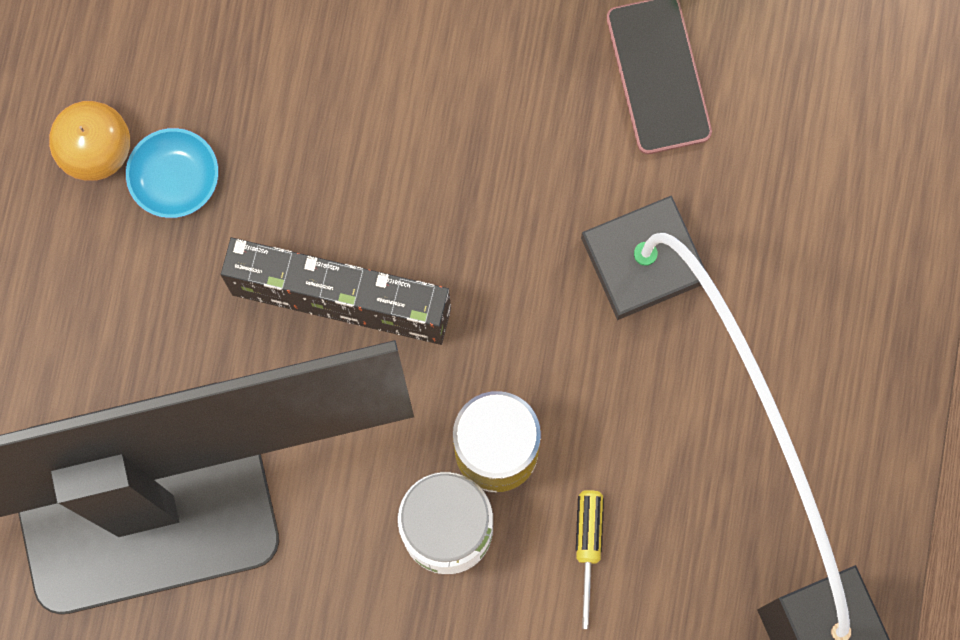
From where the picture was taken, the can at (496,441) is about 1.82 m away.
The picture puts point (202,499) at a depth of 1.91 m.
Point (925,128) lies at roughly 1.98 m from the camera.
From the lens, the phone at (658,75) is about 1.98 m away.
